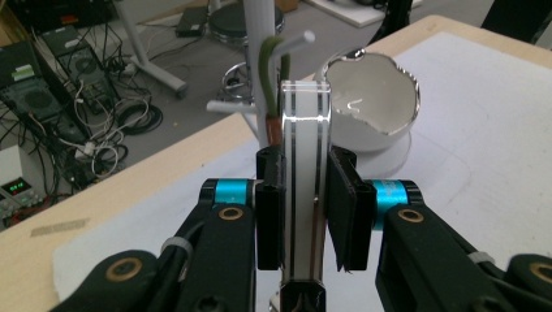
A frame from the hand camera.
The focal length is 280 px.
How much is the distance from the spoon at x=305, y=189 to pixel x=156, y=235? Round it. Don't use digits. Eleven inches.
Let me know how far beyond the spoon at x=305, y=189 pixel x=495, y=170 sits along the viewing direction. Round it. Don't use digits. Eleven inches.
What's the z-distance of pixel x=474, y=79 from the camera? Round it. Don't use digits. Nineteen inches.
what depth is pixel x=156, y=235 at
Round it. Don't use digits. Thirteen inches.
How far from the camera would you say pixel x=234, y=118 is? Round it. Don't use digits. Nineteen inches.
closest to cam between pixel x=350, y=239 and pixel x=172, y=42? Pixel x=350, y=239.
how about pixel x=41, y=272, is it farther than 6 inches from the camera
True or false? True.
